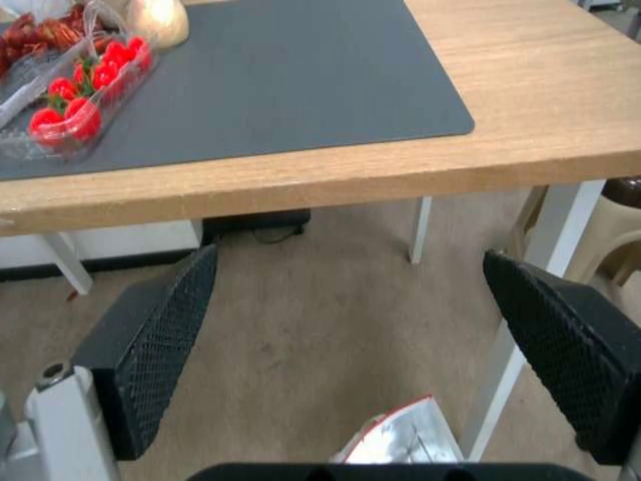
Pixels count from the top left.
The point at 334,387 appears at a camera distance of 0.931 m.
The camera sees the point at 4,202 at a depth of 0.276 m.
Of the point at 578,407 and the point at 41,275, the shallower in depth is the point at 578,407.
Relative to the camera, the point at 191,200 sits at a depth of 0.264 m.
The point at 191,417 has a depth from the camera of 0.898 m.
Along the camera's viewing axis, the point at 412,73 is 0.353 m out.
